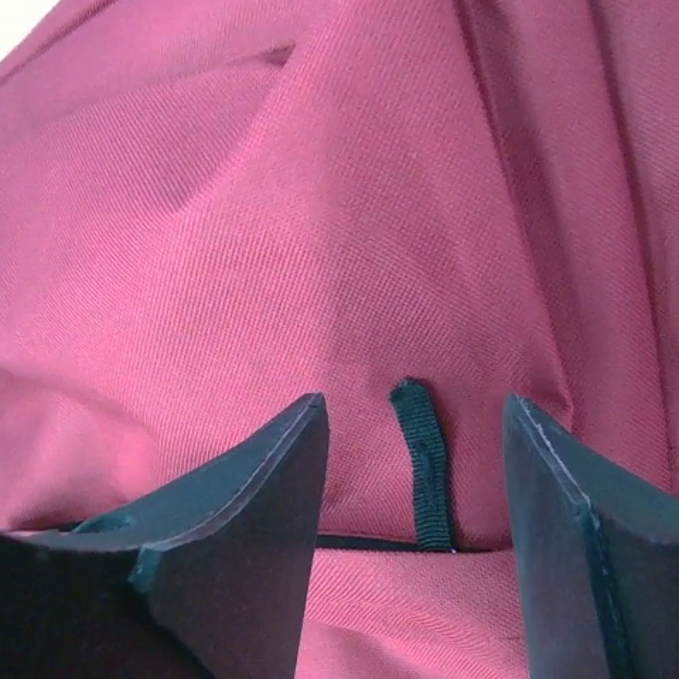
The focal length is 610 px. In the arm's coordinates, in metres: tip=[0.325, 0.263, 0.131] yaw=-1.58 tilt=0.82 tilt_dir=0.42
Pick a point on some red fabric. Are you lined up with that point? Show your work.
Red fabric: pixel (293, 197)
Where the gripper would land if lowered vertically: (408, 399)
Error right in the image ≈ -0.023 m
Error up in the image ≈ 0.052 m
Image right, in the arm's axes = (cos(yaw), sin(yaw)) = (cos(-1.58), sin(-1.58)) = (-0.009, -1.000)
Image up, in the arm's axes = (-sin(yaw), cos(yaw)) = (1.000, -0.009)
Move = error right * image right + error up * image up = -0.023 * (-0.009, -1.000) + 0.052 * (1.000, -0.009) = (0.052, 0.023) m
New position = tip + move = (0.325, 0.263) + (0.052, 0.023) = (0.377, 0.286) m
Length of the move = sqrt(0.052^2 + 0.023^2) = 0.057 m
Lined up (within 0.02 m)? 0.057 >= 0.02, so no
